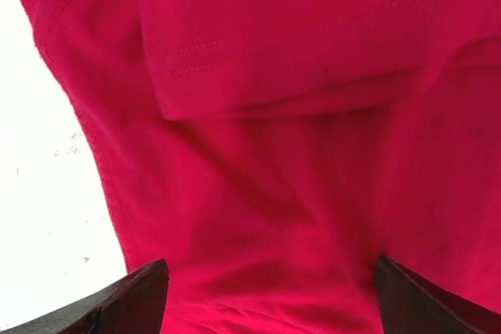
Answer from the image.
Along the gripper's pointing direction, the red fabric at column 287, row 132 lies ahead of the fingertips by 0.03 metres.
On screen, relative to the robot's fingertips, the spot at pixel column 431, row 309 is lower.
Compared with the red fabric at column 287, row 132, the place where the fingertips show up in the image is lower.
